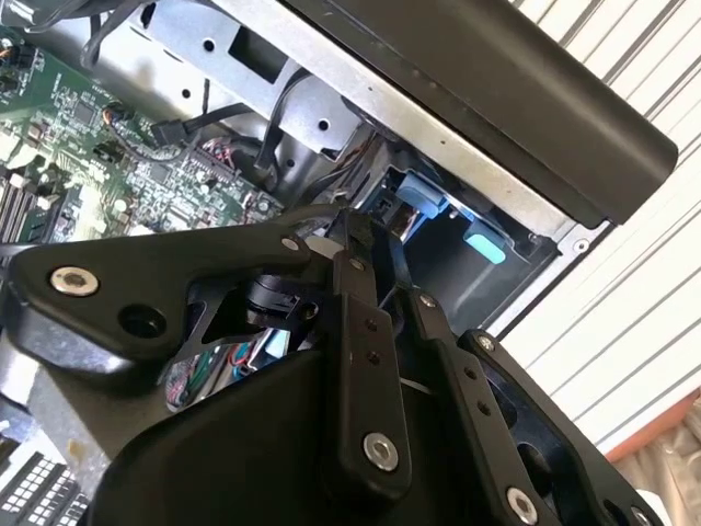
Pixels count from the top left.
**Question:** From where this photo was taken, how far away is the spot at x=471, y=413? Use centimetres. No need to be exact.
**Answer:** 8

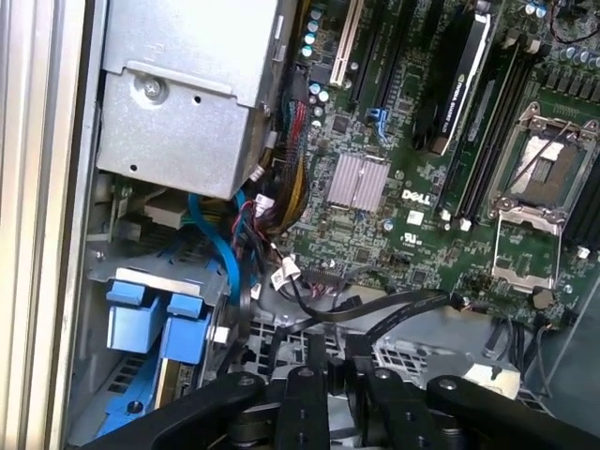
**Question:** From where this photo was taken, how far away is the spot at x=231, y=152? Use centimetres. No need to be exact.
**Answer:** 17

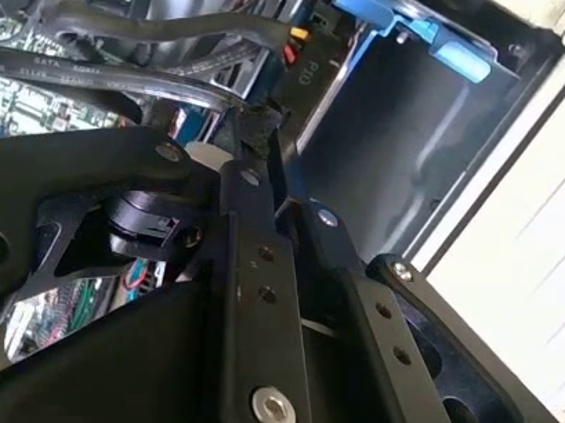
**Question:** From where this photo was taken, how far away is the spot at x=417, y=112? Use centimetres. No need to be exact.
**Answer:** 22

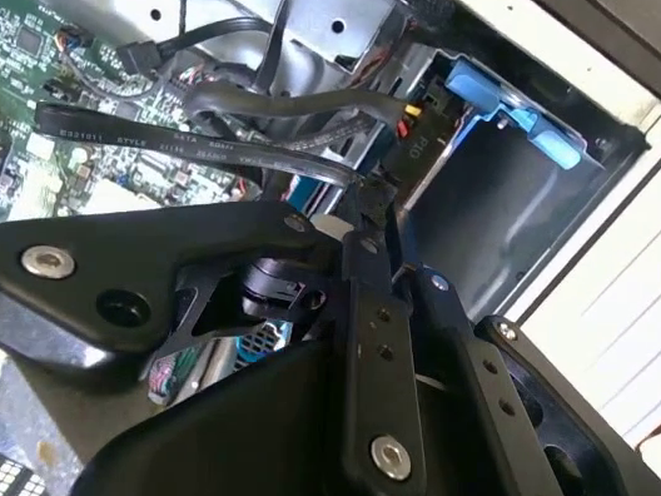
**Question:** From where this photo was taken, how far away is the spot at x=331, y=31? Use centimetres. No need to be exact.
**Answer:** 19

